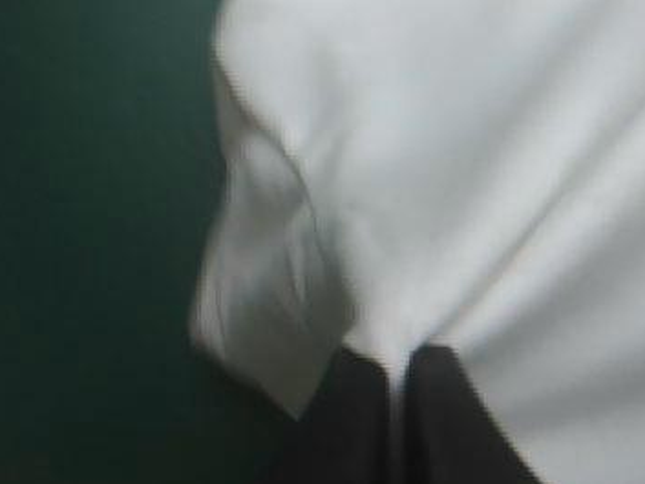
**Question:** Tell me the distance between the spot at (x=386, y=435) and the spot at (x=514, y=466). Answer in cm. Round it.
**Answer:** Around 2 cm.

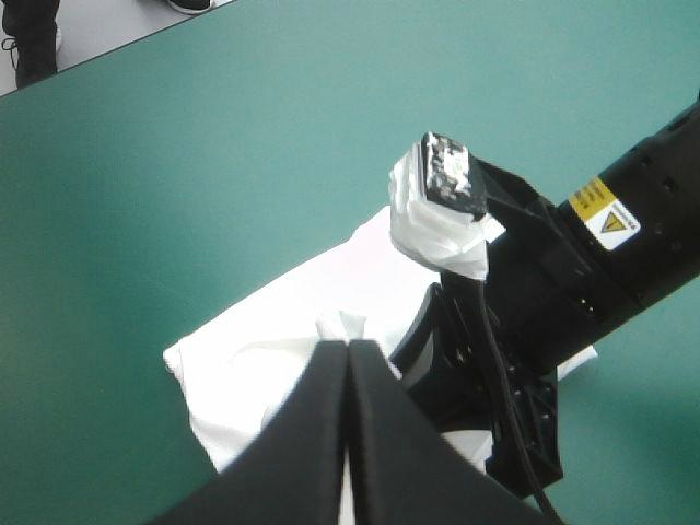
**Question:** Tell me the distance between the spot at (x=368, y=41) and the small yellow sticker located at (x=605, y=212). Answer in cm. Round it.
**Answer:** Around 34 cm.

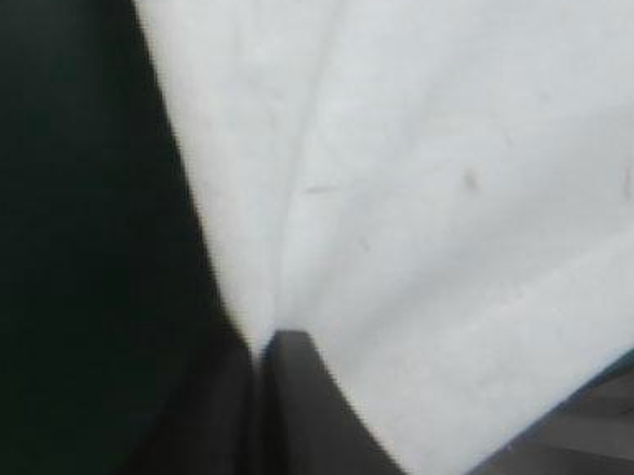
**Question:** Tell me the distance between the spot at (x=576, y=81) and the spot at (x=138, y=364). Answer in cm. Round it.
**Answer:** Around 12 cm.

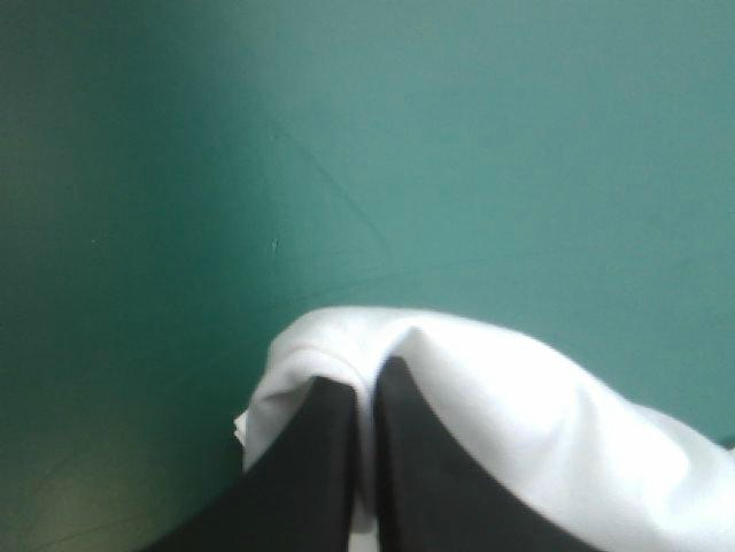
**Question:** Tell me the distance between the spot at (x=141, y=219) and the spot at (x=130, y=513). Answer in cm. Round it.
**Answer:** Around 11 cm.

